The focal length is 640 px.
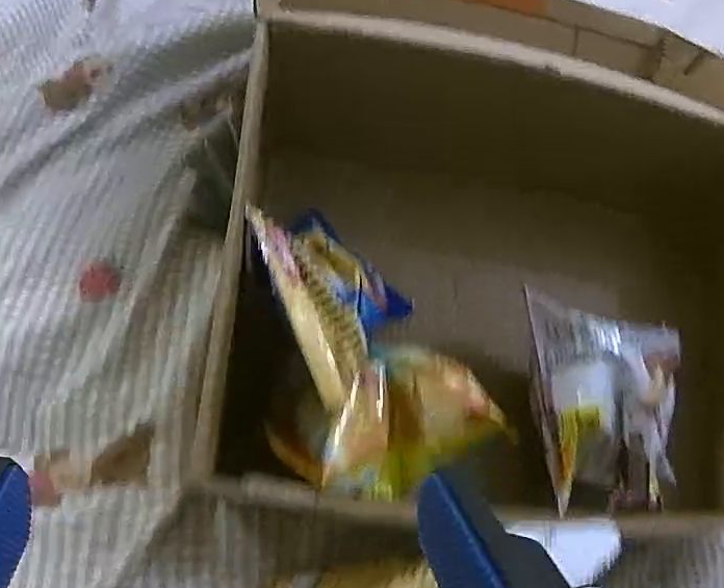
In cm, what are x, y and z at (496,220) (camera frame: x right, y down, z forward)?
(7.5, -4.0, 34.5)

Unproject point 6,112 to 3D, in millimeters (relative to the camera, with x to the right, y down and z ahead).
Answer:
(-210, -113, 333)

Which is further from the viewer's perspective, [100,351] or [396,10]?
[396,10]

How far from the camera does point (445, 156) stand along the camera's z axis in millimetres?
330

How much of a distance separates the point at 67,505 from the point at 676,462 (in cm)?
30.6

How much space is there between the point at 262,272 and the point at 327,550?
0.402 feet

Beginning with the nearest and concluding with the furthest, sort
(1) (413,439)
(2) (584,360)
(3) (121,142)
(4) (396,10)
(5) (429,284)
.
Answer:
1. (1) (413,439)
2. (2) (584,360)
3. (5) (429,284)
4. (3) (121,142)
5. (4) (396,10)

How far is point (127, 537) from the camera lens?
0.23 meters

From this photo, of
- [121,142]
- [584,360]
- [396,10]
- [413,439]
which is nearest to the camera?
[413,439]

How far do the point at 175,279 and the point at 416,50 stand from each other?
0.546 feet

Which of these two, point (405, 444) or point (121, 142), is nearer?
point (405, 444)

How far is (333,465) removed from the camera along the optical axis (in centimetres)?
21.9

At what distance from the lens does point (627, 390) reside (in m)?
0.26

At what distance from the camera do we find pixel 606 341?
272 mm

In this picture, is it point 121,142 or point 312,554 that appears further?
point 121,142

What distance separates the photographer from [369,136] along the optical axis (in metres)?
0.32

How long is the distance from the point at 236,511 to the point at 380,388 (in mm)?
83

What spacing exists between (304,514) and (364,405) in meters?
0.06

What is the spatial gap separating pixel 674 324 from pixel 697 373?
0.03 m

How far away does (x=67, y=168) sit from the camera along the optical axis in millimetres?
341

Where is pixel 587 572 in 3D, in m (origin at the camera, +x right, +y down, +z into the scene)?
(0.076, 0.087, 0.184)

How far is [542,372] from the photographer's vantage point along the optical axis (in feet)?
0.91

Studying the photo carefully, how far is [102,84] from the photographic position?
363 millimetres
